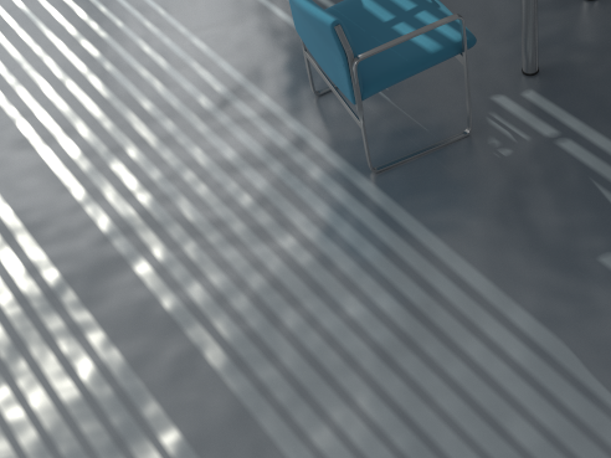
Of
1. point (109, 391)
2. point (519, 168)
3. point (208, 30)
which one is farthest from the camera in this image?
point (208, 30)

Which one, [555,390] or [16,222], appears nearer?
[555,390]

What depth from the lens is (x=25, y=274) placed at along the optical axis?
3.88 m

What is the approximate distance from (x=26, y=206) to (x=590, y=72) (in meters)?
2.15

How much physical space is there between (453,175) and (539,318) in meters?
0.67

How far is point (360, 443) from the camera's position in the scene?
10.6 feet

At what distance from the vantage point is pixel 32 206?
13.5 feet

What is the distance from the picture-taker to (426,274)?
11.8 ft

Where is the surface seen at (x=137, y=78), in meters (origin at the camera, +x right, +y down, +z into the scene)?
(-0.70, -0.62, 4.51)

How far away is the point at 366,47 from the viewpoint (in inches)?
149

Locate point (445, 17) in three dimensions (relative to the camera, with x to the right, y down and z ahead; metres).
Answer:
(0.45, -0.69, 3.59)

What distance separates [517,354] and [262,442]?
0.80 m

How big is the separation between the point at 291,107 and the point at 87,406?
1.44 meters

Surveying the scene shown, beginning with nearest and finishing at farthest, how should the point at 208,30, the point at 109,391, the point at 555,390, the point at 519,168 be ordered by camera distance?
1. the point at 555,390
2. the point at 109,391
3. the point at 519,168
4. the point at 208,30

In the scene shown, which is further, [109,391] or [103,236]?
[103,236]

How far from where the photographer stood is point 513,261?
3590mm

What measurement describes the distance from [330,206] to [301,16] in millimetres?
666

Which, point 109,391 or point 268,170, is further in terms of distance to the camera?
point 268,170

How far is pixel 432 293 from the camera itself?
11.7 ft

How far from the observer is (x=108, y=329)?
3.66m

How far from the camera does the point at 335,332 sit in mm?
3511

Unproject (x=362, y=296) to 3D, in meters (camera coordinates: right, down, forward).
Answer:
(0.18, 0.22, 3.59)

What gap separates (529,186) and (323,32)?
890 mm
